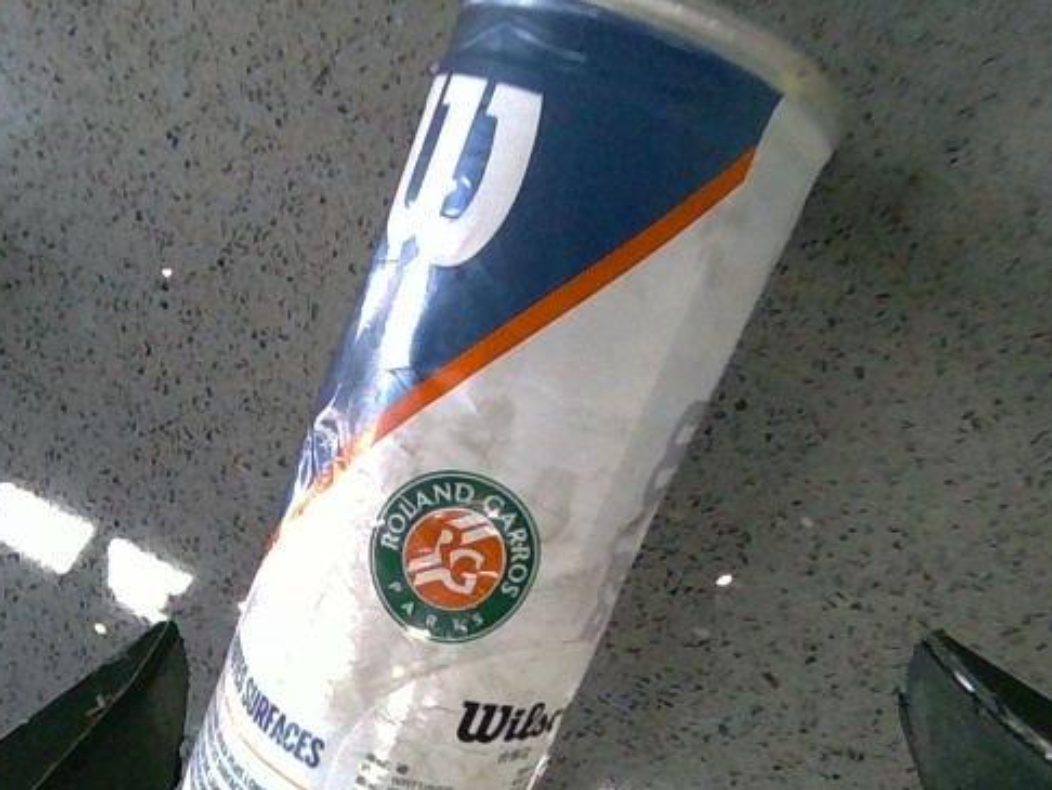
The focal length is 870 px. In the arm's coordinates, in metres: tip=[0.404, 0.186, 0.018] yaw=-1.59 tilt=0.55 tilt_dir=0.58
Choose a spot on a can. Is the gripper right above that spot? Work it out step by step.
Can: pixel (620, 150)
Going straight down, the gripper lands at: (602, 569)
Gap right in the image ≈ 0.004 m
Gap up in the image ≈ 0.066 m
Image right, in the arm's axes = (cos(yaw), sin(yaw)) = (cos(-1.59), sin(-1.59)) = (-0.019, -1.000)
Image up, in the arm's axes = (-sin(yaw), cos(yaw)) = (1.000, -0.019)
Move = gap right × image right + gap up × image up = 0.004 × (-0.019, -1.000) + 0.066 × (1.000, -0.019) = (0.066, -0.005) m
Target = tip + move = (0.404, 0.186) + (0.066, -0.005) = (0.470, 0.181) m
Length of the move = √(0.066² + (-0.005)²) = 0.066 m
Lined up (within 0.02 m)? 0.066 ≥ 0.02, so no
